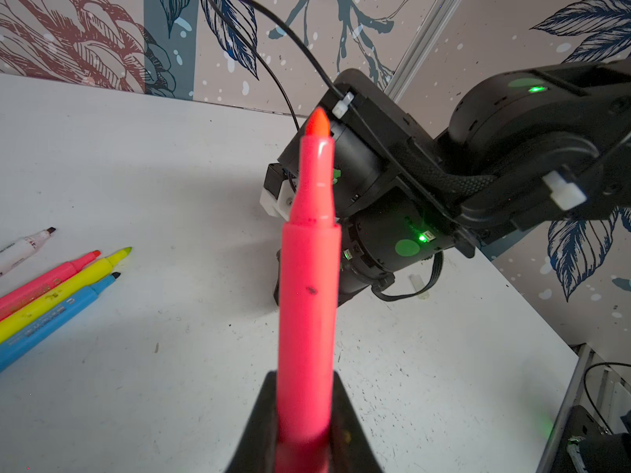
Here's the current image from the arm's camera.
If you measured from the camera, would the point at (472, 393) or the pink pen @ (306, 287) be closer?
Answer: The pink pen @ (306, 287) sits closer.
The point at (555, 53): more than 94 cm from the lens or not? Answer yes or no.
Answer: No.
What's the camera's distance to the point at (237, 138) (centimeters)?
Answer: 49.0 cm or so.
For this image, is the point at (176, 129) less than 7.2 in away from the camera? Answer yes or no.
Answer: No.
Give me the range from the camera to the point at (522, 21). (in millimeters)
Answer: The point at (522, 21) sits about 577 mm away.
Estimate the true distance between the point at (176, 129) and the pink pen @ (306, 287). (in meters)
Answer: Best guess: 0.467 m.
